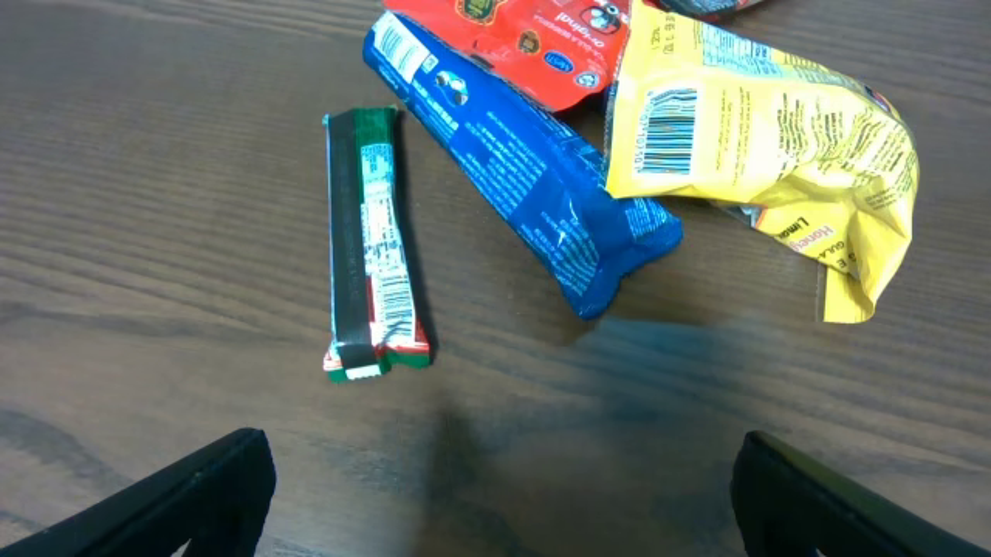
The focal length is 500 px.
Input: Looking at this image, which object is closer to the gripper's fingertips: the red packet at (511, 37) or the long blue packet at (527, 184)?
Output: The long blue packet
Input: So, is the puffed yellow packet at (774, 140) currently left of my fingers? (Y/N)
Output: N
Input: Does the puffed yellow packet at (774, 140) need to move down or up in the image so that it reaches the red packet at (511, 37)?
Output: Up
